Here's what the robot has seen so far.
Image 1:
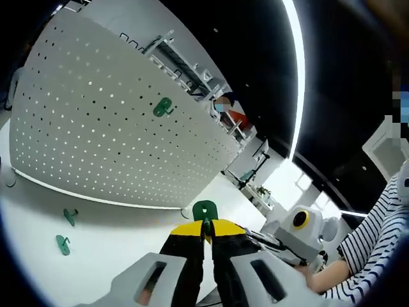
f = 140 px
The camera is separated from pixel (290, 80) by 1.872 metres.
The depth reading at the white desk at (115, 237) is 0.242 metres.
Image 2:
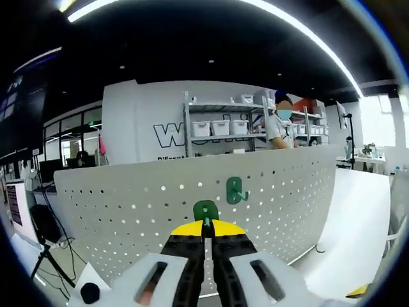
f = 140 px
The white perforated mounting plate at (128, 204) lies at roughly 0.170 metres from the camera.
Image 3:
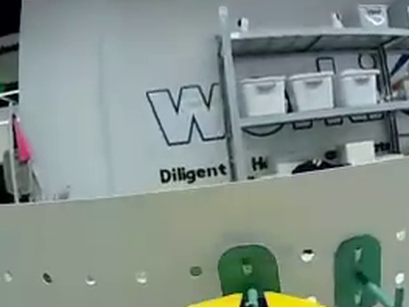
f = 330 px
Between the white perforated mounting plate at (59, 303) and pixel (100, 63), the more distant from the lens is pixel (100, 63).
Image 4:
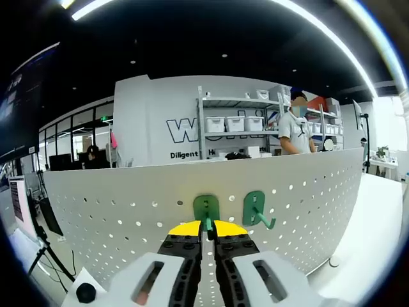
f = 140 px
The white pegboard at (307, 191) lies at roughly 0.141 metres from the camera.
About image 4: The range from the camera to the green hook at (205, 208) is 0.126 metres.
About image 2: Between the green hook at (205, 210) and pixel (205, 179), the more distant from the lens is pixel (205, 179).
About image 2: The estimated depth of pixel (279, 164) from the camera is 0.214 metres.
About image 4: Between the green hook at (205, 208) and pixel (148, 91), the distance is 2.815 metres.
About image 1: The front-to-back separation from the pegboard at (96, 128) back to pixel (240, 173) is 4.766 metres.
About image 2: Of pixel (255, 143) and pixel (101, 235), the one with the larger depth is pixel (255, 143).
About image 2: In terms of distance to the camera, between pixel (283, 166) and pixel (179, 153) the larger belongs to pixel (179, 153).
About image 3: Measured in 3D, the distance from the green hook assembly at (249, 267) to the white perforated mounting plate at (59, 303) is 0.100 metres.
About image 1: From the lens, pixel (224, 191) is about 1.321 metres away.
